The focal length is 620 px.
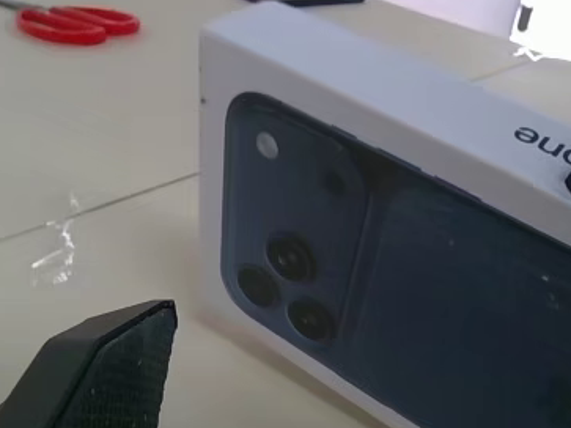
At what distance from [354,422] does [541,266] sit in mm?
90

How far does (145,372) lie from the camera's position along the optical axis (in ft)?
0.29

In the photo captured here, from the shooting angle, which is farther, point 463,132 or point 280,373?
point 280,373

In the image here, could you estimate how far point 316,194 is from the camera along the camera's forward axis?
0.16 m

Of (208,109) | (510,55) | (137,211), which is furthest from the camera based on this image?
(510,55)

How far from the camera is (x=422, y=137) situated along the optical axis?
0.435 ft

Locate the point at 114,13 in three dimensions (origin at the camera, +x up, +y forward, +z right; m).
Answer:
(0.173, 0.562, -0.147)

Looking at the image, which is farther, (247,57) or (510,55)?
(510,55)

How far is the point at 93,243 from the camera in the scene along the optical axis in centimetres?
26.7

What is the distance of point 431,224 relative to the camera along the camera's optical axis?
13.9cm

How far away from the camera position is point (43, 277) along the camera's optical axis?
243mm

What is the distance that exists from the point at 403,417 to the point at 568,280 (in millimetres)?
72

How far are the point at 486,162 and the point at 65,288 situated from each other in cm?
17.1

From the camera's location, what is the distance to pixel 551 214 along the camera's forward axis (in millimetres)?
120

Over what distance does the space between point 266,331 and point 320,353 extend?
0.83 inches

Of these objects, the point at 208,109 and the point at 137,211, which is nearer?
the point at 208,109

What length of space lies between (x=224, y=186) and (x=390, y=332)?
6.3cm

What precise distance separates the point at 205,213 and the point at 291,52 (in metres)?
0.06

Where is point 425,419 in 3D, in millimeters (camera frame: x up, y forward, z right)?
(-57, 166, 39)

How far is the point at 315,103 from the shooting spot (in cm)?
14.8

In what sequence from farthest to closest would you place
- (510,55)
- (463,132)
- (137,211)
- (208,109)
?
(510,55) → (137,211) → (208,109) → (463,132)

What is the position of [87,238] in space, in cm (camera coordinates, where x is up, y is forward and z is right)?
(-1.1, 26.9, -8.3)

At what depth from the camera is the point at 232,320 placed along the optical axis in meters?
0.21
